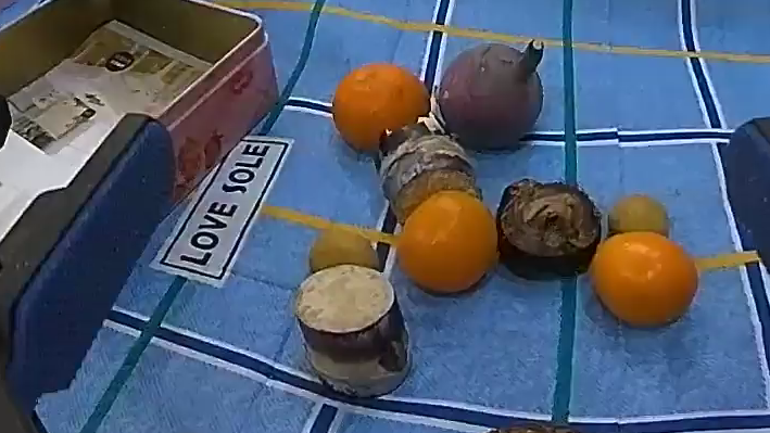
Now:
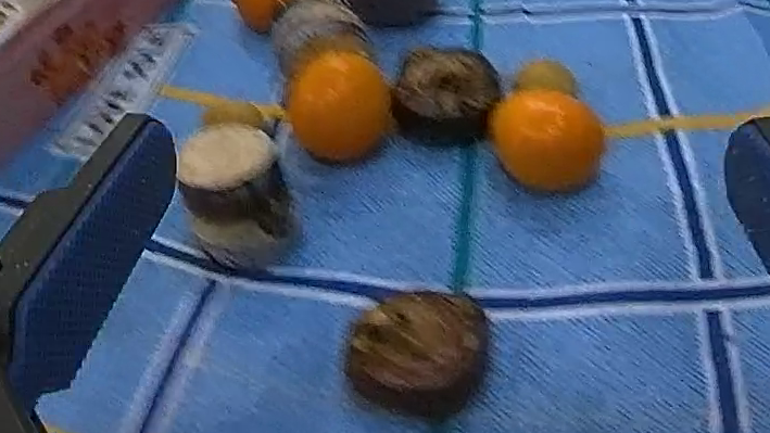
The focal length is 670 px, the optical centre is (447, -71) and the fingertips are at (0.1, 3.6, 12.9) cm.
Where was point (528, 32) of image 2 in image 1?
[618, 155]
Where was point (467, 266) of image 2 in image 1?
[568, 396]
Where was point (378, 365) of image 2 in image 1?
out of view
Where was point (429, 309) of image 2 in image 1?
out of view
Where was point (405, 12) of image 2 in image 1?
[504, 138]
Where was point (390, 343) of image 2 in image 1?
out of view
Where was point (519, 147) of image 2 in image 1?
[619, 288]
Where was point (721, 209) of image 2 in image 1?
out of view
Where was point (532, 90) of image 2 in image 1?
[631, 232]
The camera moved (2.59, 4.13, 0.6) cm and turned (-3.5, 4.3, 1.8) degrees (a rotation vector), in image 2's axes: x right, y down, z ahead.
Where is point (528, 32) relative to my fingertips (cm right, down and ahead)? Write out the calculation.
Same point in image 1: (618, 155)
Lens distortion: too large to triangulate
Depth ≈ 30.5 cm
Right of the camera ≈ 3.8 cm
Down from the camera ≈ 4.8 cm
Offset = (right, down, depth) - fingertips = (3.8, 4.8, 30.5) - (0.1, 3.6, 12.9) = (3.7, 1.2, 17.6) cm
Between the fingers? no
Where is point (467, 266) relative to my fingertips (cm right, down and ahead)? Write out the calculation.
Same point in image 1: (568, 396)
Lens distortion: too large to triangulate
Depth ≈ 19.2 cm
Right of the camera ≈ 0.6 cm
Down from the camera ≈ 10.7 cm
Offset = (right, down, depth) - fingertips = (0.6, 10.7, 19.2) - (0.1, 3.6, 12.9) = (0.5, 7.1, 6.3) cm
Between the fingers? no
